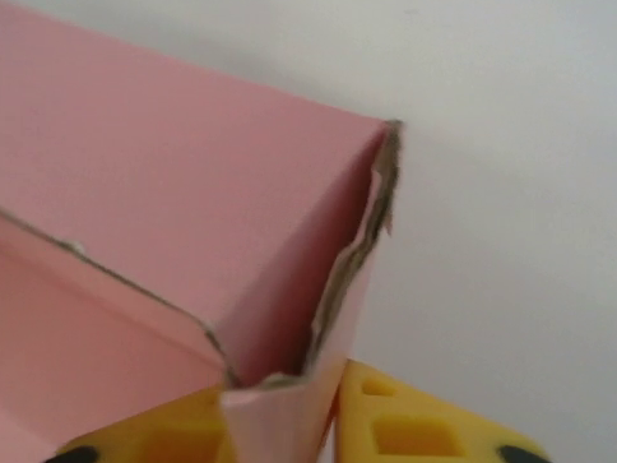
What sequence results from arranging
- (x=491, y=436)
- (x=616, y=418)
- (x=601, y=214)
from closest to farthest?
1. (x=491, y=436)
2. (x=616, y=418)
3. (x=601, y=214)

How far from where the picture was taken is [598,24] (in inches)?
12.60

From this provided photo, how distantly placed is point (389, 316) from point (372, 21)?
182mm

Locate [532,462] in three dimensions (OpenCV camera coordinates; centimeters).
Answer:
(2.7, 2.8, 6.3)

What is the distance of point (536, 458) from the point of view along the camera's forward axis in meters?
0.064

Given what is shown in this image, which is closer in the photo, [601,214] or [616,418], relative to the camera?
[616,418]

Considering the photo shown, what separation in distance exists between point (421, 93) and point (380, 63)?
31 mm

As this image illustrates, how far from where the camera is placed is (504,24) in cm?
31.2

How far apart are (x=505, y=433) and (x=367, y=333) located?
0.165 meters

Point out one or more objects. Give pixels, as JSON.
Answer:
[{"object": "box", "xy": [138, 183]}]

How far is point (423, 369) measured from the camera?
23.1 cm

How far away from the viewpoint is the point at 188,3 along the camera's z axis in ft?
0.963

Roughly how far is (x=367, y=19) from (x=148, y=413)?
283mm

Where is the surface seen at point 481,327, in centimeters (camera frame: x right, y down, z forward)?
(8.2, 4.5, 24.1)

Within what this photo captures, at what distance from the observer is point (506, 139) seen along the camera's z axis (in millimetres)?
280

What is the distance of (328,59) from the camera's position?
0.288 m

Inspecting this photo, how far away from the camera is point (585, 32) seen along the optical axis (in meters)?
0.316
